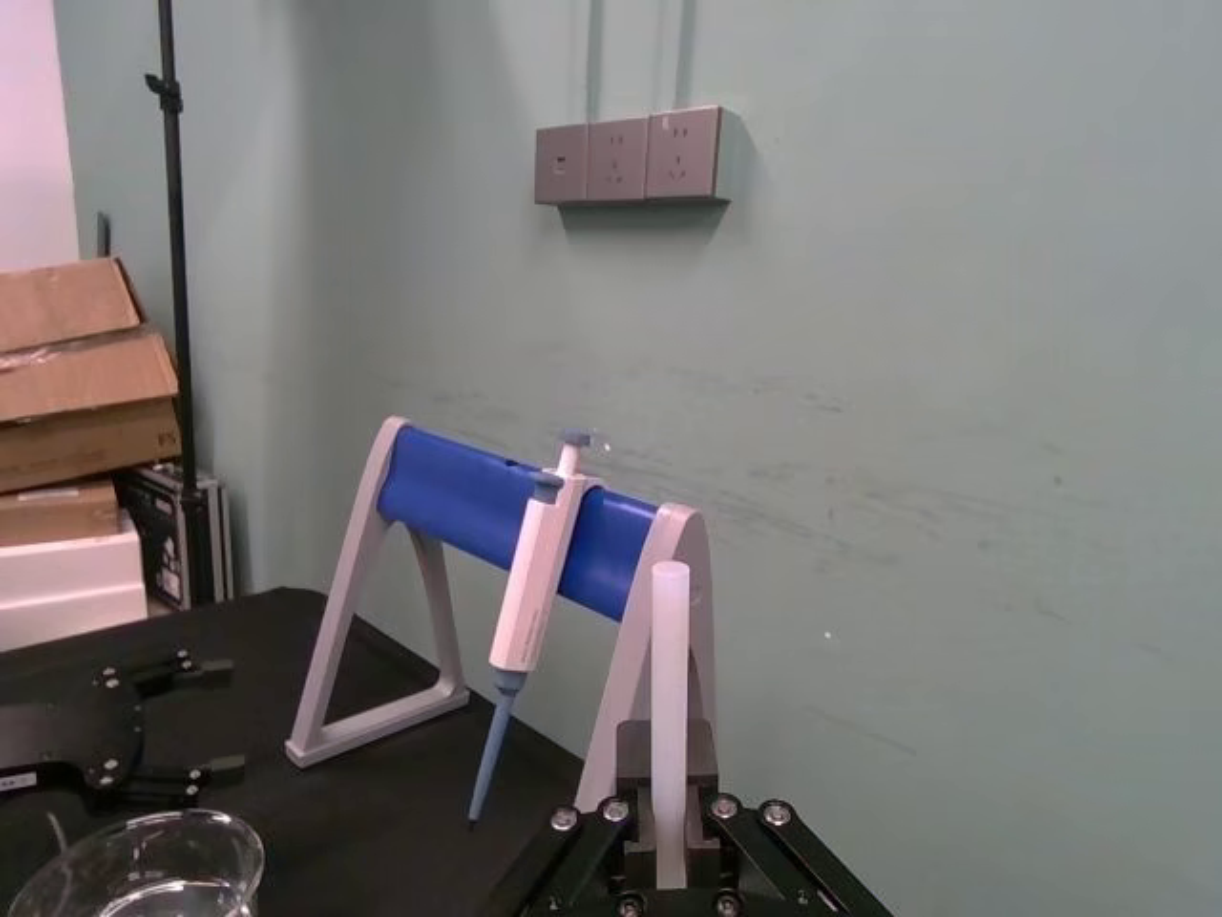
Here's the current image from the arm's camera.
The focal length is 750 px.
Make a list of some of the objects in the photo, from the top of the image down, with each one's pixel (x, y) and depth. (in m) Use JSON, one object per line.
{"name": "wall power socket", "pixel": [682, 155], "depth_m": 0.770}
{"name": "cardboard box", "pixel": [90, 386], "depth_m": 1.573}
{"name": "blue white pipette stand", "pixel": [466, 499], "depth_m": 0.523}
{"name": "cardboard box", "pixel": [84, 509], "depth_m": 1.565}
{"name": "white pipette", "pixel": [541, 551], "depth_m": 0.436}
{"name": "white foam box", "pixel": [48, 591], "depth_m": 1.527}
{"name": "glass beaker", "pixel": [186, 862], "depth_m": 0.367}

